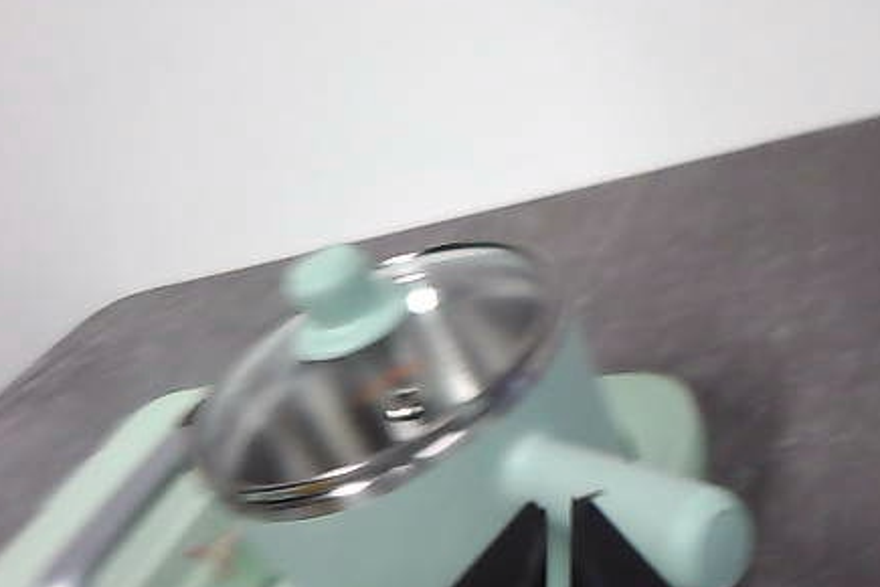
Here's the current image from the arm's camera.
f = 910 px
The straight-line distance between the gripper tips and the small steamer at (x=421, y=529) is 190 millimetres.
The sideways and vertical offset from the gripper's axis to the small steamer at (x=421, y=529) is 45 millimetres to the left and 104 millimetres down.
